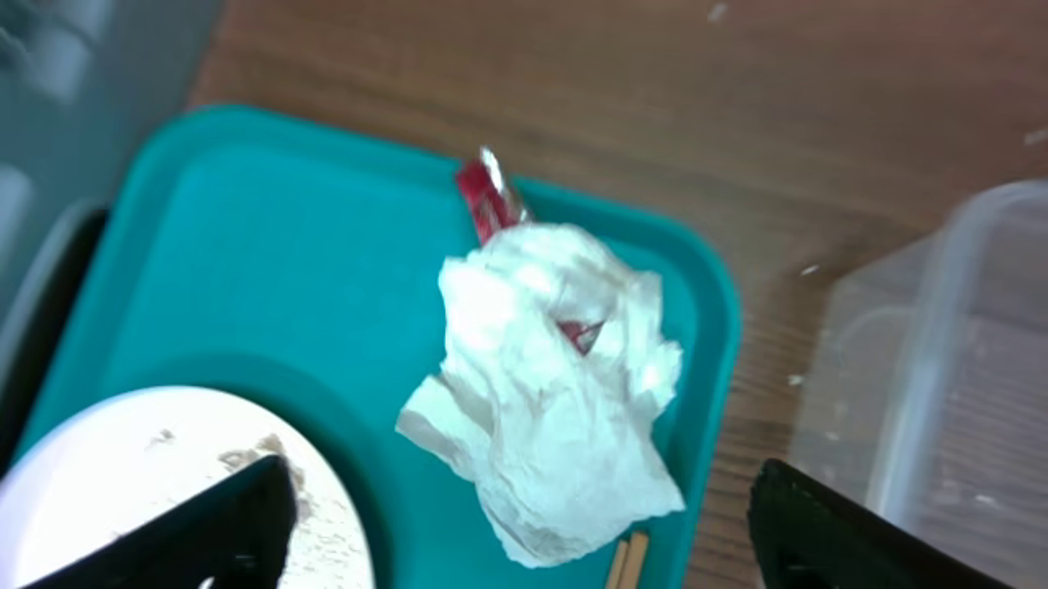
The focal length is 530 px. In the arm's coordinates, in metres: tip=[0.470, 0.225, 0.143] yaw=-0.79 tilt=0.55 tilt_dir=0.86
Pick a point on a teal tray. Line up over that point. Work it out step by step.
Teal tray: at (289, 223)
Going straight down, the gripper lands at: (534, 418)
Error right in the image: about -0.126 m
Error up in the image: about 0.091 m
Image right, in the arm's axes = (cos(yaw), sin(yaw)) = (cos(-0.79), sin(-0.79)) = (0.704, -0.710)
Image up, in the arm's axes = (-sin(yaw), cos(yaw)) = (0.710, 0.704)
Move = error right * image right + error up * image up = -0.126 * (0.704, -0.710) + 0.091 * (0.710, 0.704) = (-0.024, 0.154) m
New position = tip + move = (0.470, 0.225) + (-0.024, 0.154) = (0.446, 0.379) m
Distance to move = sqrt((-0.024)^2 + 0.154^2) = 0.156 m
Already lined up (within 0.02 m)? 0.156 >= 0.02, so no
